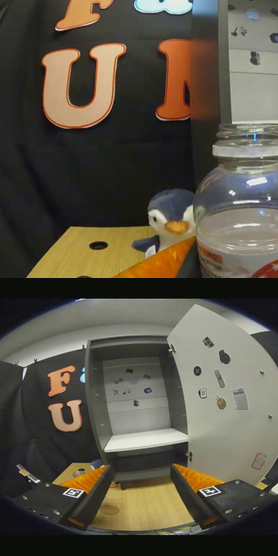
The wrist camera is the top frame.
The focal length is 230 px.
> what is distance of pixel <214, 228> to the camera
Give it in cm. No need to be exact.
Roughly 10 cm.
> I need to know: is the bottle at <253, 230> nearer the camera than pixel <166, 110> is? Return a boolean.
true
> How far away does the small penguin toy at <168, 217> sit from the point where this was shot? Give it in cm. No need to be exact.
Its depth is about 35 cm.
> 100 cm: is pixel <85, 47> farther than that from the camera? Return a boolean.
false
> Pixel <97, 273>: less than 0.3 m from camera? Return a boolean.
false
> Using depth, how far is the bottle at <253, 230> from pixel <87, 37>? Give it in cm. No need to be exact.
About 84 cm apart.
